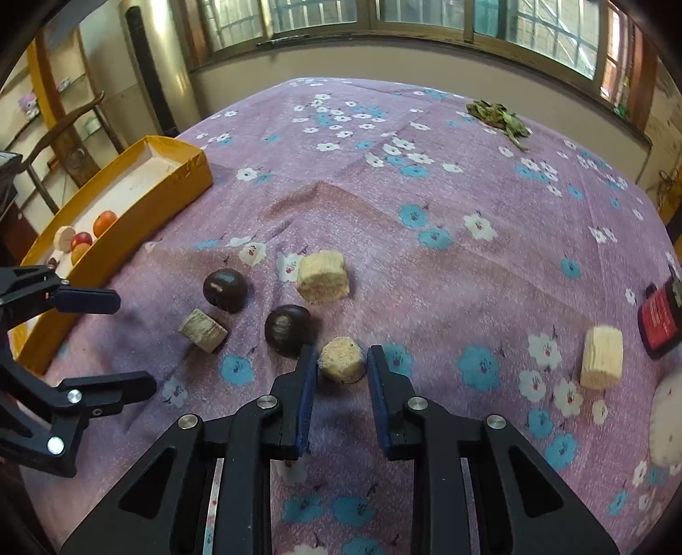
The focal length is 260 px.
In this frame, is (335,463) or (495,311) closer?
(335,463)

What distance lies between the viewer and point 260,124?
329mm

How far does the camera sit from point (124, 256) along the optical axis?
187 millimetres

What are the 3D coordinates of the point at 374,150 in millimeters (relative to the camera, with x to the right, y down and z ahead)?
(37, -138, 243)

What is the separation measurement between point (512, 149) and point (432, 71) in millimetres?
895

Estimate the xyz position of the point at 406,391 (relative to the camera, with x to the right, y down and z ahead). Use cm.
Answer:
(2.5, 3.9, 8.8)

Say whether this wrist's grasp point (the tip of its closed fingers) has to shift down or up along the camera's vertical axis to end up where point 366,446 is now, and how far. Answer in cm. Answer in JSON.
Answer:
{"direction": "down", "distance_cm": 3.7}

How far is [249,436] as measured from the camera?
6.2cm

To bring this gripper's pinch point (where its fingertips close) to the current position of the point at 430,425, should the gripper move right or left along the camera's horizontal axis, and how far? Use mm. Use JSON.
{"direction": "right", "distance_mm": 26}

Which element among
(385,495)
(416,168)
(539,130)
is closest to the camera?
(385,495)

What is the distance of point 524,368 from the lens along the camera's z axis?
0.374 feet

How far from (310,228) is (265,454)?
0.486 feet

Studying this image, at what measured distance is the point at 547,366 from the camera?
0.111 m

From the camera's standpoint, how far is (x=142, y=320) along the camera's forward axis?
0.152 metres

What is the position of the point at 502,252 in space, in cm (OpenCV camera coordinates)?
(11.4, -2.3, 15.7)

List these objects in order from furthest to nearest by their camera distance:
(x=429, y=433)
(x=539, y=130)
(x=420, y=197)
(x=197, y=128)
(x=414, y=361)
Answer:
(x=197, y=128), (x=539, y=130), (x=420, y=197), (x=414, y=361), (x=429, y=433)

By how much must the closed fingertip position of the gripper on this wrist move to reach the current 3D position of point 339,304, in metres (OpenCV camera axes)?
(-0.001, -0.026, 0.017)

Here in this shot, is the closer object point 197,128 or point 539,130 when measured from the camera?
point 539,130

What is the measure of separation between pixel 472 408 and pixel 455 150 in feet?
0.847

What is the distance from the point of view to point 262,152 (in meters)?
0.269

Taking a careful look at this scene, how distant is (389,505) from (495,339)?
10.2cm

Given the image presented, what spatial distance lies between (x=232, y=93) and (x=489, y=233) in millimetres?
1898

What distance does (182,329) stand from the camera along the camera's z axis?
12.5 centimetres

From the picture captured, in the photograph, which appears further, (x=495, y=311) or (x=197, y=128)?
(x=197, y=128)

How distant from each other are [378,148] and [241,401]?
0.256 meters

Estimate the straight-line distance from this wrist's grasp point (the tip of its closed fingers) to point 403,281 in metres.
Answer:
0.058

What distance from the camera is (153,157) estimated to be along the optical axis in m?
0.315
